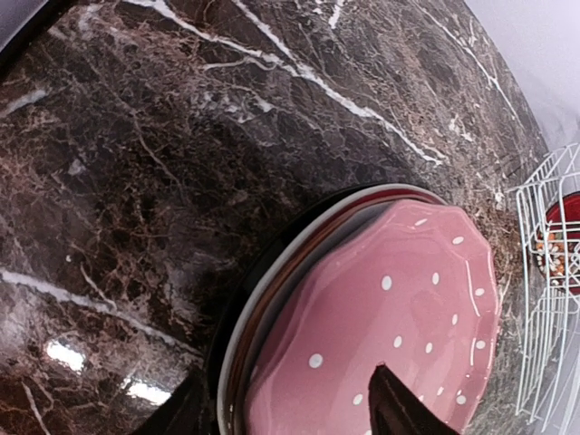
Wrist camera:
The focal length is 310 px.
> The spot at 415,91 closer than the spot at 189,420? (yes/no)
no
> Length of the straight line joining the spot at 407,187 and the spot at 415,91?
119 millimetres
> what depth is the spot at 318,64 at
186 millimetres
